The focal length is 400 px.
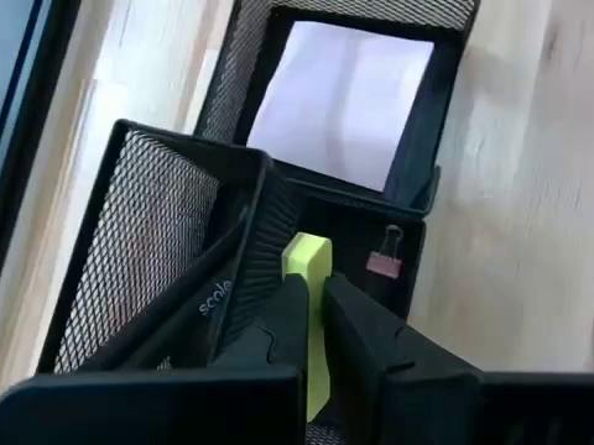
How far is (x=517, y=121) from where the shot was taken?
200mm

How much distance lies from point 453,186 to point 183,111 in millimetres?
156

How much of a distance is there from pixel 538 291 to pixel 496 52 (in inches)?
4.78

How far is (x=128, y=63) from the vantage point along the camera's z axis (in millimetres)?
246

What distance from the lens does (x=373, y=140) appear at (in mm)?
196

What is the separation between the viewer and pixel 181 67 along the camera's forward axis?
0.784 ft

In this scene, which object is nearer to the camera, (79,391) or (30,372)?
(79,391)

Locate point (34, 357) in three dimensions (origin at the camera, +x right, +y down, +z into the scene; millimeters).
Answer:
(-156, 80, 232)

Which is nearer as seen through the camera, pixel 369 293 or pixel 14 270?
pixel 369 293

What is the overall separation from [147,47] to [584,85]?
0.241 m

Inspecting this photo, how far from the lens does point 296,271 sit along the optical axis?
10.3 cm

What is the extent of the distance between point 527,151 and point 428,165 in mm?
50

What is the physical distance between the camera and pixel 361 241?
0.665 feet

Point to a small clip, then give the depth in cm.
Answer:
(385,258), 19.9 cm

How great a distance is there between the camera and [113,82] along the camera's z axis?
0.808 ft

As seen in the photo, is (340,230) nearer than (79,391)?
No

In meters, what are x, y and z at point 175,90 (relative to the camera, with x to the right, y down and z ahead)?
(-0.073, -0.079, 0.238)

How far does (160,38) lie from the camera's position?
0.244m
